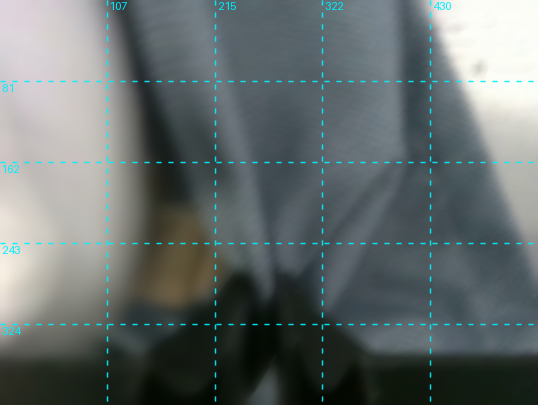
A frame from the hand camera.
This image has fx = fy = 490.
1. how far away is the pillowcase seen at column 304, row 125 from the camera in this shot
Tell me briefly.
Around 13.3cm.
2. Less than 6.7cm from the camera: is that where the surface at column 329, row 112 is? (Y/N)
N
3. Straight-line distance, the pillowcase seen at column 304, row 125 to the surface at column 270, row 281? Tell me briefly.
Straight line: 4.2cm.
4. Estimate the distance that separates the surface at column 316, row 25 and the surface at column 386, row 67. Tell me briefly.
Looks like 2.1cm.
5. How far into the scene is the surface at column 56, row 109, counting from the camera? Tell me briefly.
I'd estimate 14.1cm.
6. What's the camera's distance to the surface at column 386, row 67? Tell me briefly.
Estimated at 13.0cm.
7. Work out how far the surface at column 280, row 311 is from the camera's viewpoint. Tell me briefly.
Roughly 10.8cm.
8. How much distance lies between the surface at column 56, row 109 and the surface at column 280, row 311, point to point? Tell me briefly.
About 8.6cm, straight-line.
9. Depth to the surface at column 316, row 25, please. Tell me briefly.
12.7cm.
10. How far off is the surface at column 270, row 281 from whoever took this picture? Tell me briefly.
I'd estimate 12.7cm.
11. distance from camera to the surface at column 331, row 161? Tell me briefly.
The surface at column 331, row 161 sits about 13.3cm away.
